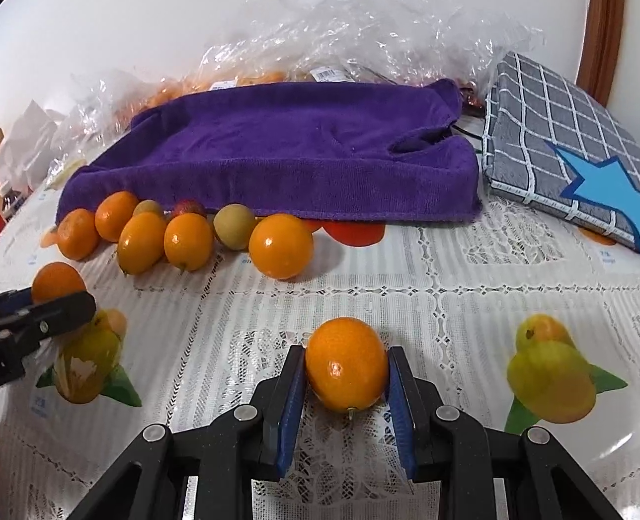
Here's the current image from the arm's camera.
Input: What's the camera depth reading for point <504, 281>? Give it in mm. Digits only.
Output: 149
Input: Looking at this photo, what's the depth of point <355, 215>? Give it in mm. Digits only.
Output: 184
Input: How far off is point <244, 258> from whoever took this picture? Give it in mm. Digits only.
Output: 177
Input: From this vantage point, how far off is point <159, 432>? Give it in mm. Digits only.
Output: 63
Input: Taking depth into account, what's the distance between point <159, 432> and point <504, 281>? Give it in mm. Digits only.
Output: 173
